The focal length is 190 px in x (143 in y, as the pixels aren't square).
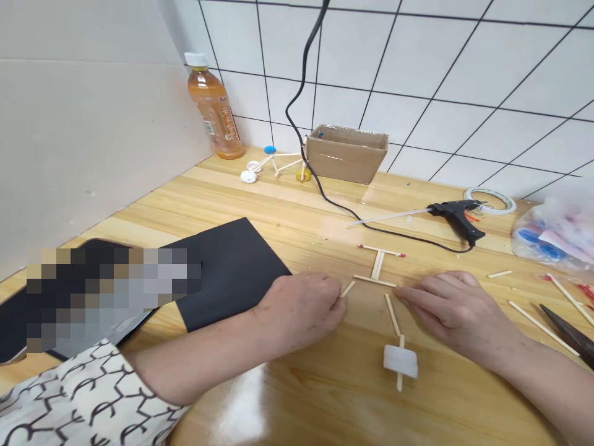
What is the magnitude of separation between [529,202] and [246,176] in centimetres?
59.1

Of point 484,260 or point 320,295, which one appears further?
point 484,260

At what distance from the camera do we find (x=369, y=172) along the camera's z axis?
1.237 feet

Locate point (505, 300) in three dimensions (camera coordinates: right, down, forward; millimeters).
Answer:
(284, 140, 245)

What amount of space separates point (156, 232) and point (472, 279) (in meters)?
0.44

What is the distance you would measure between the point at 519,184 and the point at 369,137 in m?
0.35

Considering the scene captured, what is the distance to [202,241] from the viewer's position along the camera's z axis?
12.14 inches

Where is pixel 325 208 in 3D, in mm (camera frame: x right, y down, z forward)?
(53, -35, 357)

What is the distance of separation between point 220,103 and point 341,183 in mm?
293

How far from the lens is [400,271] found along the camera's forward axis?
0.892ft

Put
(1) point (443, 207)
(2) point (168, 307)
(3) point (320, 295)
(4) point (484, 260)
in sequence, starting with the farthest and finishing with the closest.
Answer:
(1) point (443, 207) > (4) point (484, 260) > (2) point (168, 307) > (3) point (320, 295)

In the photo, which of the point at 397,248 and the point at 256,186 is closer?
the point at 397,248

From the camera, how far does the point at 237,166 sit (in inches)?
17.93

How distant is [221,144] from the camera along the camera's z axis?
42.9 centimetres

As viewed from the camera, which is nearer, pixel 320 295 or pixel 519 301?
pixel 320 295

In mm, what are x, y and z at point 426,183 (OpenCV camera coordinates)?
(296, -118, 421)

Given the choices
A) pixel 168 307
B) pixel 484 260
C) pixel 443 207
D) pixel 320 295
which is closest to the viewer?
pixel 320 295

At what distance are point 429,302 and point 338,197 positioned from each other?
0.868 ft

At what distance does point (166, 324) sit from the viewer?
0.23 m

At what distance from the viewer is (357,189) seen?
40.1 cm

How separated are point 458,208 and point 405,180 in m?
0.14

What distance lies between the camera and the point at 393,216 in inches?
13.62

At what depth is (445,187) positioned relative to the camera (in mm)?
415
